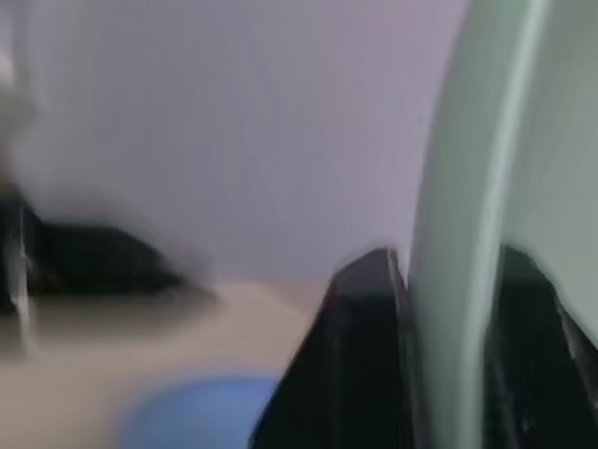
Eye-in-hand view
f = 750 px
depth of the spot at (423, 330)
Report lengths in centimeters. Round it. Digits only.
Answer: 7
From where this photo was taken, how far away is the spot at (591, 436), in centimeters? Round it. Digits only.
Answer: 6
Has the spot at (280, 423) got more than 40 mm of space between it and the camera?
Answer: Yes
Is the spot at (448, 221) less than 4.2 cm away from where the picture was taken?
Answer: No
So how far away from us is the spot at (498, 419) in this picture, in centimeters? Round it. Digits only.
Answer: 6
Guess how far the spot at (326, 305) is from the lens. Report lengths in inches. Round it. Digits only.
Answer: 3
